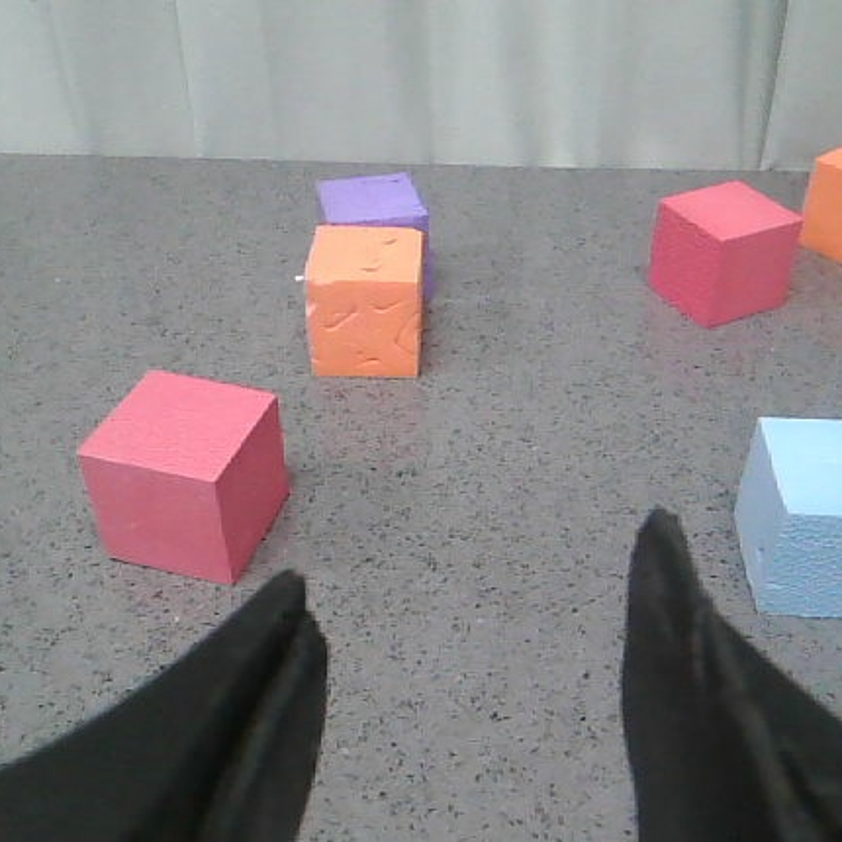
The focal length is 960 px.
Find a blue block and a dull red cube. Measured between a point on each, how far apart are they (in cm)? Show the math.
Blue block: at (837, 519), depth ≈ 37.2 cm
Dull red cube: at (185, 470), depth ≈ 38.0 cm
Offset in the image plane ≈ 25.5 cm
Depth offset = 38.0 - 37.2 = 0.8 cm
Total distance = √(offset in the image plane² + depth offset²) = √(25.5² + 0.8²) = 25.5 cm
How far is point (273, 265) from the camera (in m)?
0.631
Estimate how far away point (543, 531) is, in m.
0.443
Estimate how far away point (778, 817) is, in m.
0.078
